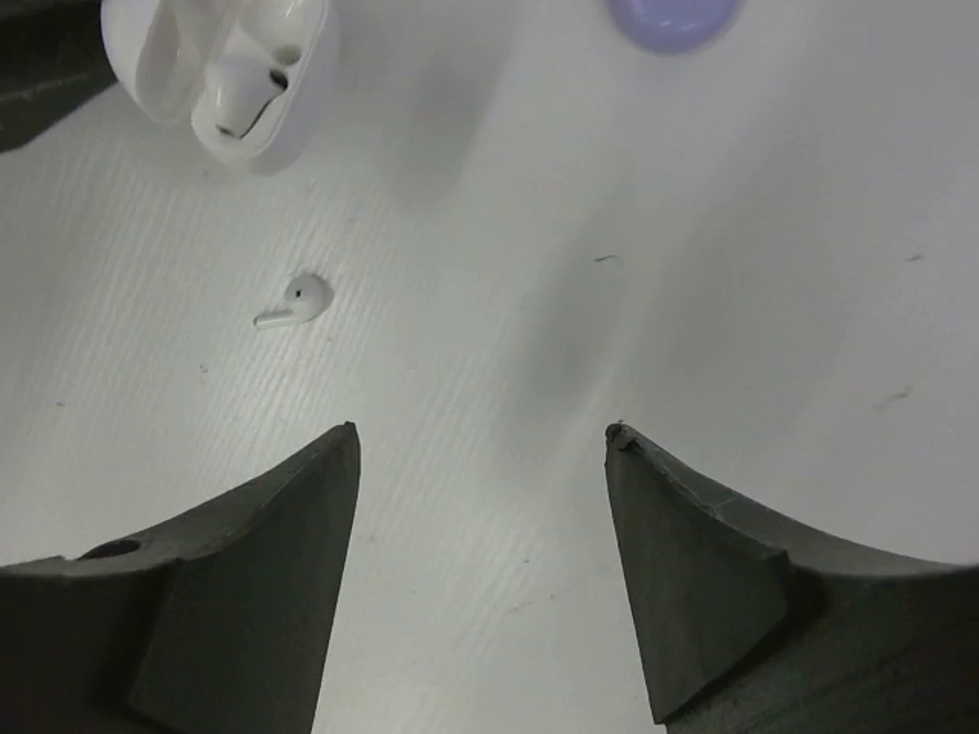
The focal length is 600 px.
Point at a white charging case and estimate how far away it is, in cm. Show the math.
Pixel: (242, 68)
Endpoints: (123, 87), (328, 87)
Span in pixels = 328 - 123 = 205 px
True span: about 4.6 cm
Depth = focal length * true span / span in pixels = 600 * 4.6 / 205 = 13.5 cm
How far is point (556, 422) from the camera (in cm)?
25.5
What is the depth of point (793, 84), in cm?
23.0
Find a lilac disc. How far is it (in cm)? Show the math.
Pixel: (667, 26)
Endpoints: (620, 26), (724, 26)
Span in pixels = 724 - 620 = 104 px
True span: about 3.7 cm
Depth = focal length * true span / span in pixels = 600 * 3.7 / 104 = 21.3 cm
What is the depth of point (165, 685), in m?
0.064
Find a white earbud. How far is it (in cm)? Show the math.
Pixel: (308, 294)
Endpoints: (277, 326), (322, 282)
Span in pixels = sqrt((322 - 277)^2 + (326 - 282)^2) = 63 px
True span: about 2.7 cm
Depth = focal length * true span / span in pixels = 600 * 2.7 / 63 = 25.7 cm
